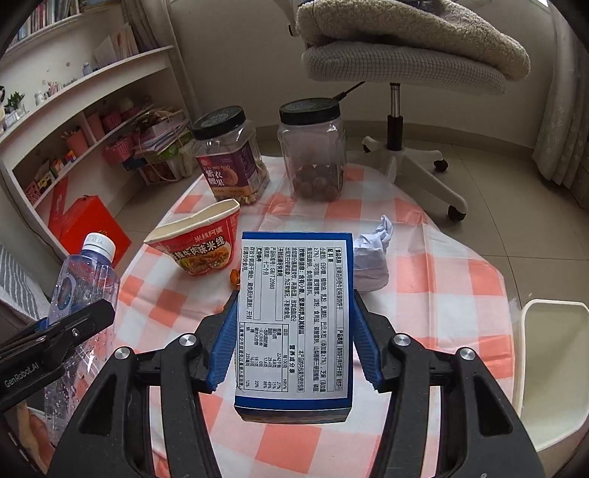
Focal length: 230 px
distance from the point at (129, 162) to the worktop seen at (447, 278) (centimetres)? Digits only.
149.1

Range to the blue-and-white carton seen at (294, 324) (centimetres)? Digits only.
10.1

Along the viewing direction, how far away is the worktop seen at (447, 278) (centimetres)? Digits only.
24.9

